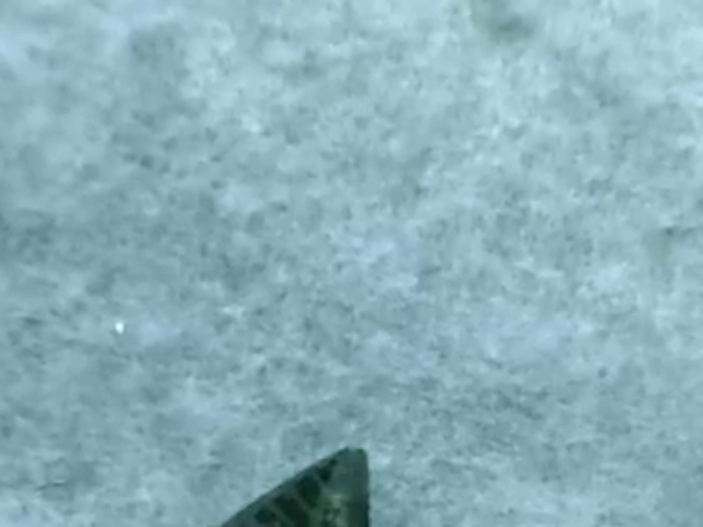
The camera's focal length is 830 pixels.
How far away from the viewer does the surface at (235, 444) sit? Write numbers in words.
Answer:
thirteen centimetres
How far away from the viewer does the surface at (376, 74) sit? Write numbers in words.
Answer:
twelve centimetres
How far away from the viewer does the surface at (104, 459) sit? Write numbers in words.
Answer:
thirteen centimetres
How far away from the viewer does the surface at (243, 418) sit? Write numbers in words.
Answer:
thirteen centimetres
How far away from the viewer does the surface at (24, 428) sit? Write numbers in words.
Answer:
thirteen centimetres
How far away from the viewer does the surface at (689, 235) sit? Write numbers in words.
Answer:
twelve centimetres
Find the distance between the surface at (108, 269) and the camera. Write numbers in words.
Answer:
thirteen centimetres
